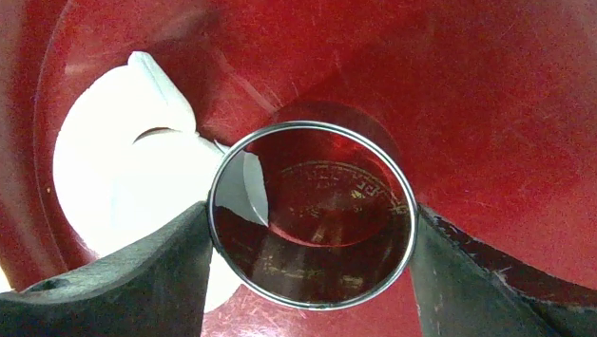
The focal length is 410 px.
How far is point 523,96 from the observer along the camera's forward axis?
0.463 ft

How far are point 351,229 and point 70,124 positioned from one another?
122mm

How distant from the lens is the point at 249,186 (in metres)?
0.161

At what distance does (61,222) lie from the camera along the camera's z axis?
0.203 metres

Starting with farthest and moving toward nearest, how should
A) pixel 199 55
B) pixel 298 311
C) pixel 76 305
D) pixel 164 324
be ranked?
pixel 298 311 > pixel 199 55 > pixel 164 324 > pixel 76 305

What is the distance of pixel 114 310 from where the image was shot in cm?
7.2

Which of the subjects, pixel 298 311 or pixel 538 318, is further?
pixel 298 311

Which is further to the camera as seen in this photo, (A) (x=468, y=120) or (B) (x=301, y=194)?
(B) (x=301, y=194)

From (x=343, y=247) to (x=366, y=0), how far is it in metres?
0.092

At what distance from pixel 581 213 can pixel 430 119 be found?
0.070m

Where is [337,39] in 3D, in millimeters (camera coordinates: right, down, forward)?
(14, -47, 147)

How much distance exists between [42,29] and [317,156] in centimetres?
11.7

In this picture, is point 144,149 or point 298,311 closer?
point 144,149

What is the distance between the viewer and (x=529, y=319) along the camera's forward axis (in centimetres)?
6.5

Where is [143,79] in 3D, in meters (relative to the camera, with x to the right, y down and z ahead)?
(-0.055, -0.032, 0.147)

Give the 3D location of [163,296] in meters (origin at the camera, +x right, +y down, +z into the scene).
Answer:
(-0.031, 0.029, 0.095)

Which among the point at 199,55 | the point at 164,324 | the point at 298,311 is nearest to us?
the point at 164,324

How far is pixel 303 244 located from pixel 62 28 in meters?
0.128

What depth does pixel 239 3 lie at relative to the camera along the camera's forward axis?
0.487ft

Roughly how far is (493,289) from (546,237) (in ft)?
0.338

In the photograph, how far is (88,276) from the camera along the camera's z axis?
0.269ft

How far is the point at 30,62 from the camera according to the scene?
0.539 ft

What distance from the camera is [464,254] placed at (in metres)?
0.095
